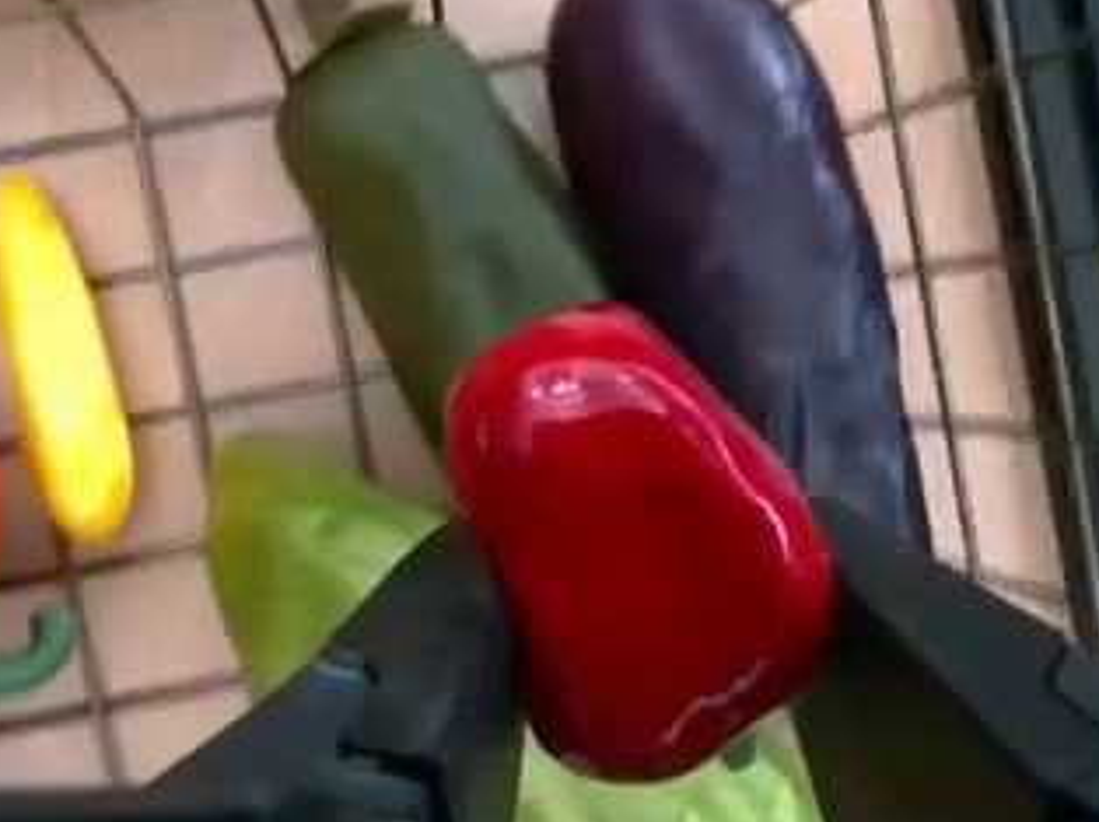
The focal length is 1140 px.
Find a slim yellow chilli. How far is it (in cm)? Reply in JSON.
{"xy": [61, 348], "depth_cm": 19.4}
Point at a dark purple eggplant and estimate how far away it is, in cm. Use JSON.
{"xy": [715, 215], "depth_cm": 17.4}
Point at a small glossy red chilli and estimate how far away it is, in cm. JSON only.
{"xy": [635, 536], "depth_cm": 8.6}
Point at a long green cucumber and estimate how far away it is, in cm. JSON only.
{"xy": [432, 190], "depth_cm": 17.8}
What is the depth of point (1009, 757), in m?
0.061
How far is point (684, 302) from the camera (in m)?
0.178
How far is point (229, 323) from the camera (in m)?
0.211
